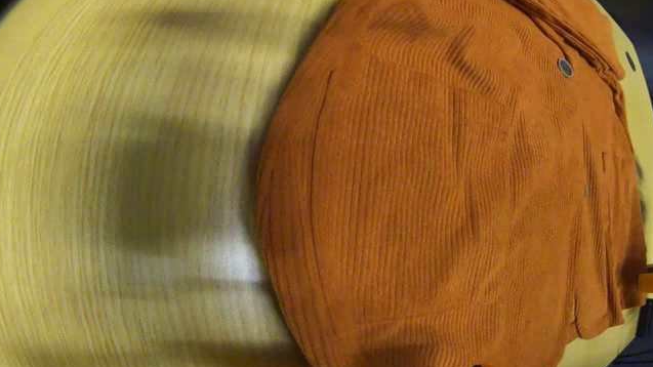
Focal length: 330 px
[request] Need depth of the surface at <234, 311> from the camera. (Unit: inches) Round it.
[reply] 5 in.
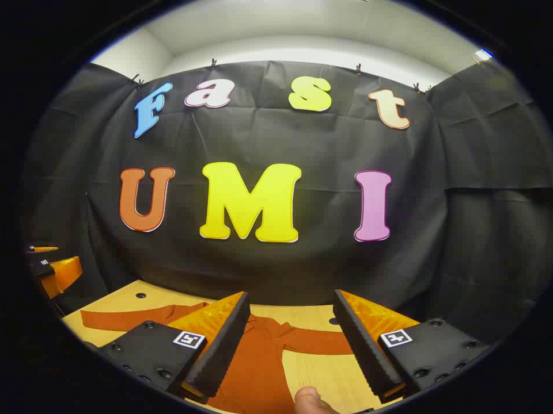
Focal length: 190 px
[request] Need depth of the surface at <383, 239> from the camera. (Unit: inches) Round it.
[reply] 26 in.
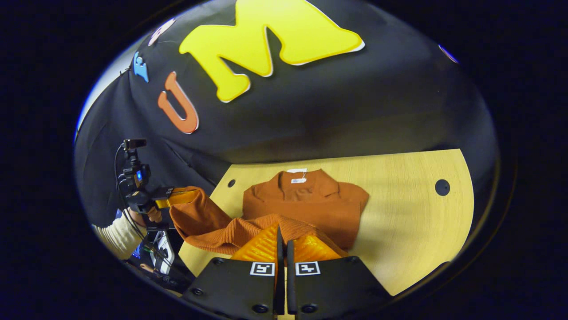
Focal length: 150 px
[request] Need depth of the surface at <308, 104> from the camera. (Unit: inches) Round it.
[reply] 11 in.
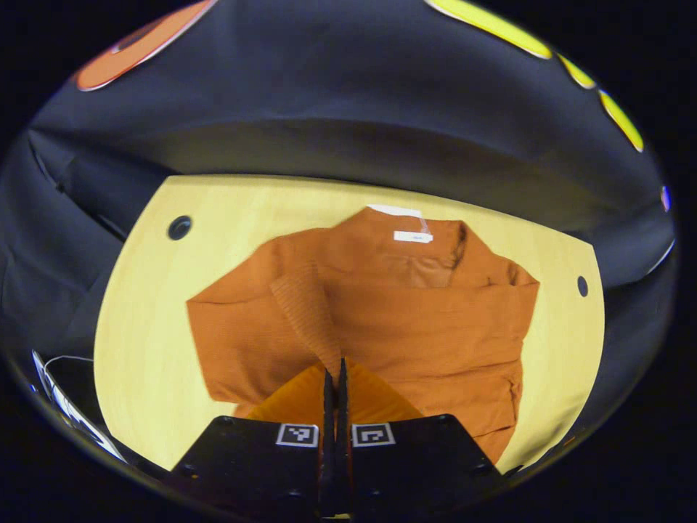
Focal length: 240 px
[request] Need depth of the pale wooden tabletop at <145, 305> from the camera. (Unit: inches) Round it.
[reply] 11 in.
